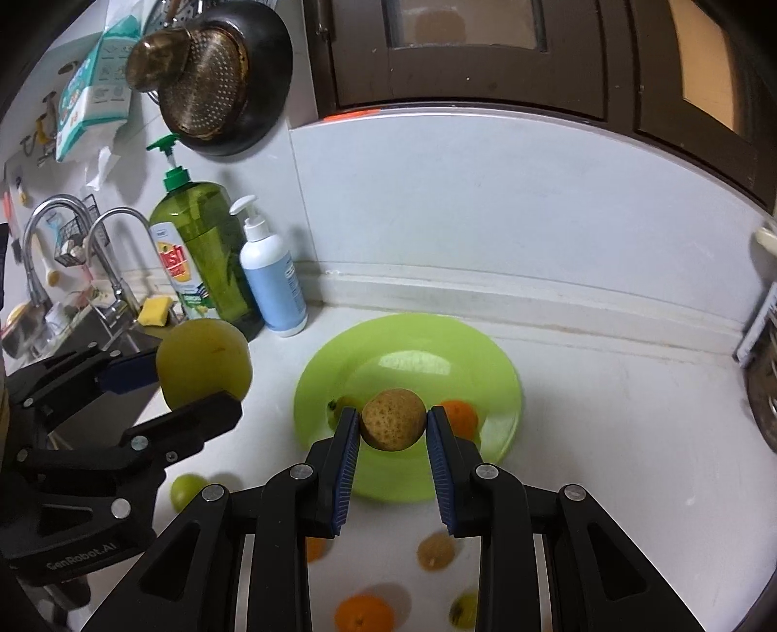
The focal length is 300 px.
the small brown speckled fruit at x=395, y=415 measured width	0.025 m
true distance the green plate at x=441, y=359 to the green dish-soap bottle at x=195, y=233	0.313 m
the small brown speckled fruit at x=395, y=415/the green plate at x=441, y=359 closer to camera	the small brown speckled fruit
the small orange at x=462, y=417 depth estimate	0.232 m
